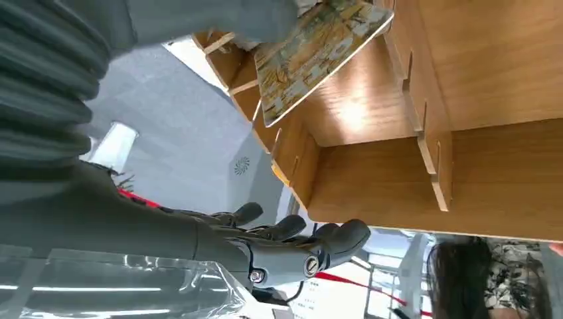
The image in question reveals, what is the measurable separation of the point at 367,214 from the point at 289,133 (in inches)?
3.02

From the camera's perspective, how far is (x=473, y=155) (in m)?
0.17

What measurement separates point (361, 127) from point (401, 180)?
4.6 cm

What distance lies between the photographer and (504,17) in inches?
4.83

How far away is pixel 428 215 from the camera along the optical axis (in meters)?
0.17

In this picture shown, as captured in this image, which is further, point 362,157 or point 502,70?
point 362,157

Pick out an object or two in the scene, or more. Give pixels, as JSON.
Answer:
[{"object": "card", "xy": [319, 50]}]

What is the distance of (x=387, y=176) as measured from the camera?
0.643 feet

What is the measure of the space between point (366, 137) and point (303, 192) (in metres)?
0.06

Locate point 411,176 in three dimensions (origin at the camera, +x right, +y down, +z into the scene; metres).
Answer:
(0.084, 0.010, 0.186)

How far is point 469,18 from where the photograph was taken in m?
0.13

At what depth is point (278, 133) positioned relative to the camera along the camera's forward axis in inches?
7.76

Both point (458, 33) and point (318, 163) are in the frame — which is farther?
point (318, 163)

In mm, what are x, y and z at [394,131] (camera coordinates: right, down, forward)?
(79, -21, 201)

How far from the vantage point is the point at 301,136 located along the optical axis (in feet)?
0.71

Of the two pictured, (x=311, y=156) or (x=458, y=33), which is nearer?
(x=458, y=33)

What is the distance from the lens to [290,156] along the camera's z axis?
20.7 cm

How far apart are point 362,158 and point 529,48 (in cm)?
11.2
